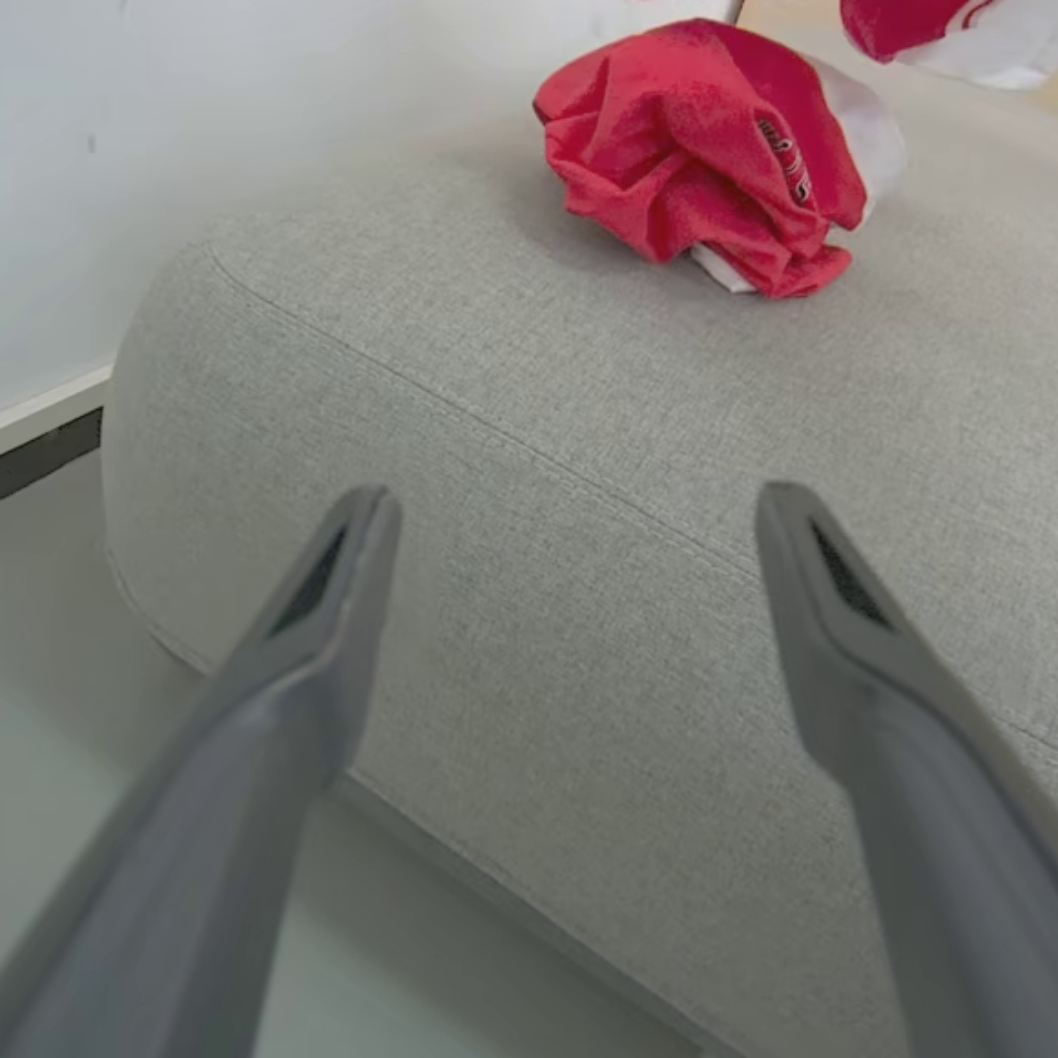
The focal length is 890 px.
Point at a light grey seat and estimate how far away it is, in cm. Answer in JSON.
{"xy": [413, 334], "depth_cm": 37.9}
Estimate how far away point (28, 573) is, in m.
0.62
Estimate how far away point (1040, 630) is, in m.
0.33
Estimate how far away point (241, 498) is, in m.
0.40
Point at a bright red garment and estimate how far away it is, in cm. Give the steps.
Pixel: (695, 143)
Opposite edges: (667, 261), (739, 29)
Size in the image = √((739 − 667)² + (261 − 29)²) = 243 px
Real size ≈ 11.5 cm
Depth = focal length × real size ÷ size in the image = 890 × 11.5 ÷ 243 = 42.1 cm
